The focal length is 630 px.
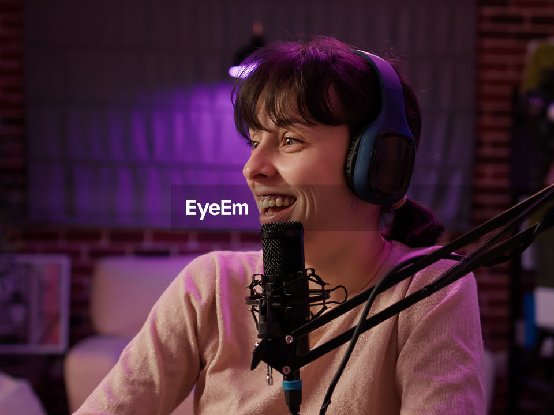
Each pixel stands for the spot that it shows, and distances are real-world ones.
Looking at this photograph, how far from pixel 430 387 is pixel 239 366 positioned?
0.31 metres

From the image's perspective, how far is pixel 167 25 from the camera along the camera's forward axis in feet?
12.1

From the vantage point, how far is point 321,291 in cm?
69

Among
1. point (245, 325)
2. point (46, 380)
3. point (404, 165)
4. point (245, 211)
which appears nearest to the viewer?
point (245, 211)

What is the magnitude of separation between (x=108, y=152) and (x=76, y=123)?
253 mm

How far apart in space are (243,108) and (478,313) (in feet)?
1.52

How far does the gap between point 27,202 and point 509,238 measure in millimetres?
3523

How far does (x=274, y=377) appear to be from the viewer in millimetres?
929

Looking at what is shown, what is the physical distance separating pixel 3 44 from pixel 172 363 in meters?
3.33

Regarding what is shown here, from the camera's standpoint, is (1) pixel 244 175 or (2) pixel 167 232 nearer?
(1) pixel 244 175

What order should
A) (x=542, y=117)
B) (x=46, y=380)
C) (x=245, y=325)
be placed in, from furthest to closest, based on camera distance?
(x=46, y=380), (x=542, y=117), (x=245, y=325)

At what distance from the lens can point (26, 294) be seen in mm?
3547

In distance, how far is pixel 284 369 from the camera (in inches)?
25.3

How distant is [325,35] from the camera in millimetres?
1018

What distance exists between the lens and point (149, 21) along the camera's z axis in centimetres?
369

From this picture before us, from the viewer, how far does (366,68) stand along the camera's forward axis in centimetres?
89

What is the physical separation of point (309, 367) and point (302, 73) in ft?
1.45

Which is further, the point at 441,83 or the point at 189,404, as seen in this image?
the point at 441,83

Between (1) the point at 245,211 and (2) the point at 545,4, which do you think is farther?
(2) the point at 545,4

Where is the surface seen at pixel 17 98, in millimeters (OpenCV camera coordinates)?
(-1549, -650, 3751)

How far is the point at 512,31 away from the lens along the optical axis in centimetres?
386

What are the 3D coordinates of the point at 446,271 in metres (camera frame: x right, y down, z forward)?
(0.16, 0.06, 0.60)

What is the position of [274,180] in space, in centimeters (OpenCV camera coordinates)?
(0, -4, 86)
